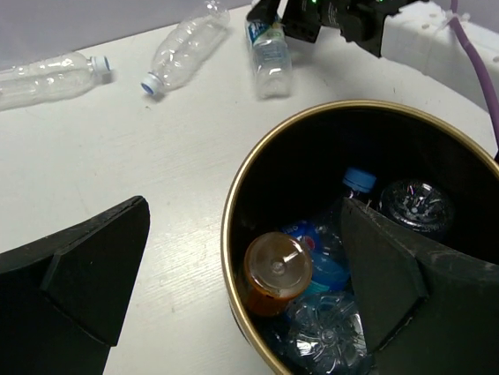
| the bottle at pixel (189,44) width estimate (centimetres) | 8.4 |
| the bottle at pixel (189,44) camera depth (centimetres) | 65.1 |
